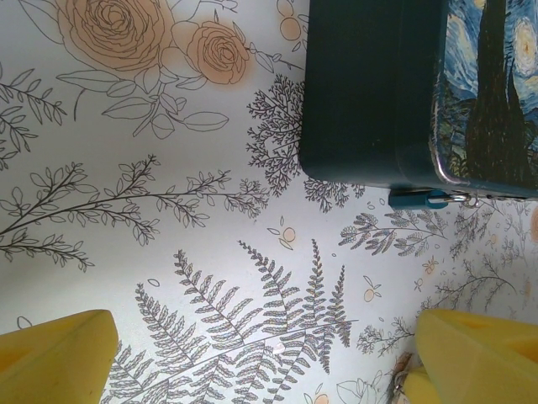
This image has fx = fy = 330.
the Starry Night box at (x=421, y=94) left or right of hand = right
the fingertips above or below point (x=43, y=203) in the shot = below
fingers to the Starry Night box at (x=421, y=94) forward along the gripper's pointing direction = 4 centimetres
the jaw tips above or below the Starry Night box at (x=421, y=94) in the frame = below
